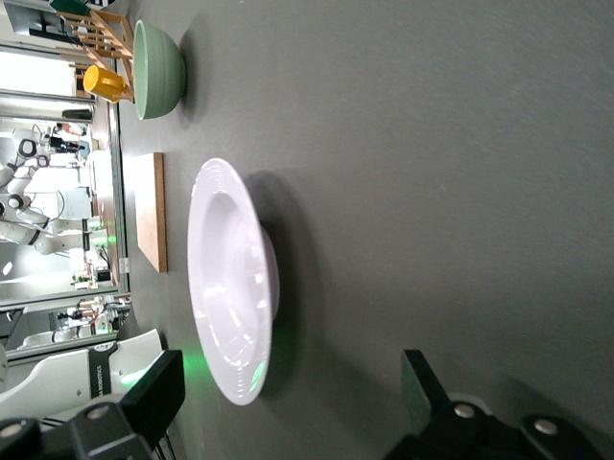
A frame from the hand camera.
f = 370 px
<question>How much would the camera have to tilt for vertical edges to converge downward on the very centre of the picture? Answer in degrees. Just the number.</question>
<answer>59</answer>
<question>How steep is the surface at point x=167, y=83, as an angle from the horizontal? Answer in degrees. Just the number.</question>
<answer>63</answer>
